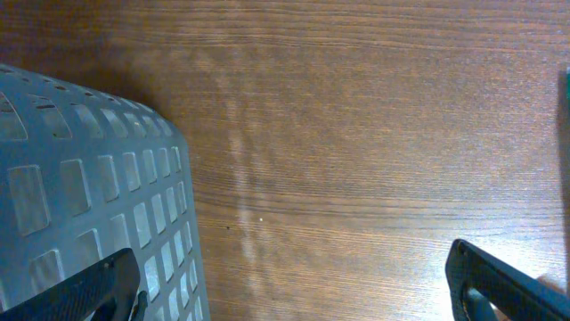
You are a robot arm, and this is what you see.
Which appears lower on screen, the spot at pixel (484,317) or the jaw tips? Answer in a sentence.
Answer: In the image, the spot at pixel (484,317) appears lower than the jaw tips.
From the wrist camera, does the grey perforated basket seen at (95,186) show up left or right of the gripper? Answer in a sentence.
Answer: In the photo, the grey perforated basket seen at (95,186) is found to the left of the gripper.
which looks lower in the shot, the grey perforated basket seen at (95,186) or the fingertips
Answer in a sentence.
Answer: In the shot, the fingertips appear lower than the grey perforated basket seen at (95,186).
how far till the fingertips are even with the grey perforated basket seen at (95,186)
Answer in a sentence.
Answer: Measured along the approach axis, the fingertips are short of the grey perforated basket seen at (95,186) by 56 millimeters.
